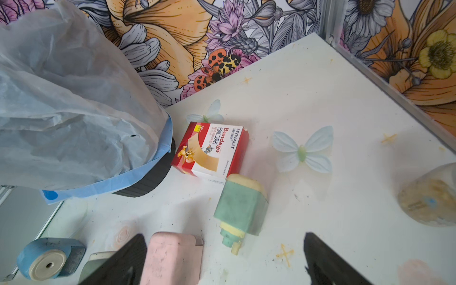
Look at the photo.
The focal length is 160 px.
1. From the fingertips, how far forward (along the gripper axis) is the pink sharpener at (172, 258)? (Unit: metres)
approximately 0.062 m
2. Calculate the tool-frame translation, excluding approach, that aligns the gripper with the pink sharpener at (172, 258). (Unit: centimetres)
left by 6.7 cm, down by 12.2 cm
